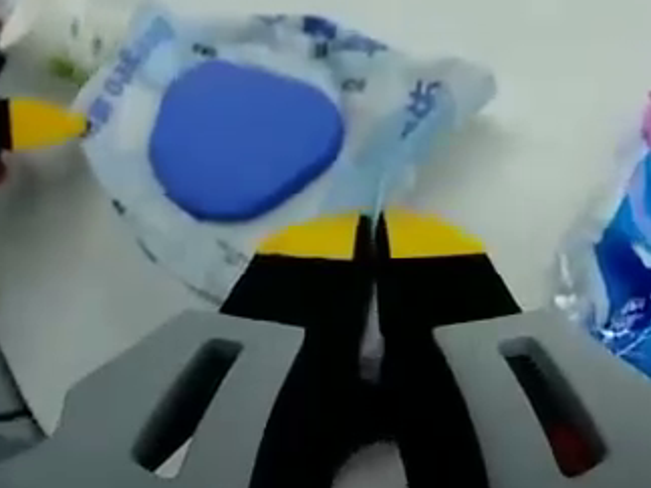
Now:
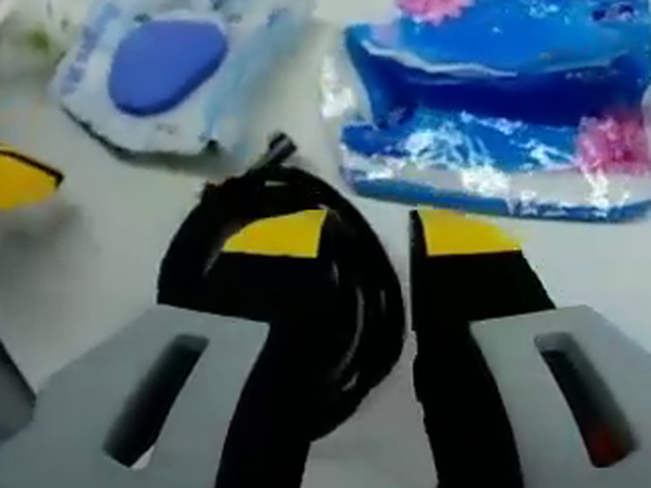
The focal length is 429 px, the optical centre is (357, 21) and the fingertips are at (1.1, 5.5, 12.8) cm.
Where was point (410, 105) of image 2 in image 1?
[647, 301]
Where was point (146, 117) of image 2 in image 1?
[207, 228]
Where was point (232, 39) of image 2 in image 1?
[351, 121]
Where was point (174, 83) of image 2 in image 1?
[255, 185]
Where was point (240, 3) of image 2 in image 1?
[363, 59]
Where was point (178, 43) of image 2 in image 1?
[261, 108]
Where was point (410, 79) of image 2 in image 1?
out of view
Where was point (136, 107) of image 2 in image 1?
[192, 207]
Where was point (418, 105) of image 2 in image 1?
out of view
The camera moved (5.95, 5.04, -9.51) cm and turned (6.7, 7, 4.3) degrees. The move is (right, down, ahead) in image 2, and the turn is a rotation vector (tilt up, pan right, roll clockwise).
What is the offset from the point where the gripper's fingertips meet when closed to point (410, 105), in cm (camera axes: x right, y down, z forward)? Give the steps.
In image 1: (647, 301)
Lens distortion: too large to triangulate
Depth by eye ≈ 17.6 cm
Right of the camera = (x - centre x) * depth / focal length = (410 - 357) * 17.6 / 429 = 2.2 cm
Down from the camera = (y - centre y) * depth / focal length = (105 - 21) * 17.6 / 429 = 3.4 cm
Offset = (right, down, depth) - fingertips = (2.2, 3.4, 17.6) - (1.1, 5.5, 12.8) = (1.1, -2.1, 4.8) cm
Between the fingers? no
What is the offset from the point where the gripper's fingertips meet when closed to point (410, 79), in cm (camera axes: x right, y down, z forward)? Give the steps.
In image 1: out of view, so can't triangulate
Depth by eye ≈ 17.0 cm
Right of the camera = (x - centre x) * depth / focal length = (410 - 357) * 17.0 / 429 = 2.1 cm
Down from the camera = (y - centre y) * depth / focal length = (79 - 21) * 17.0 / 429 = 2.3 cm
Offset = (right, down, depth) - fingertips = (2.1, 2.3, 17.0) - (1.1, 5.5, 12.8) = (1.0, -3.2, 4.2) cm
Between the fingers? no
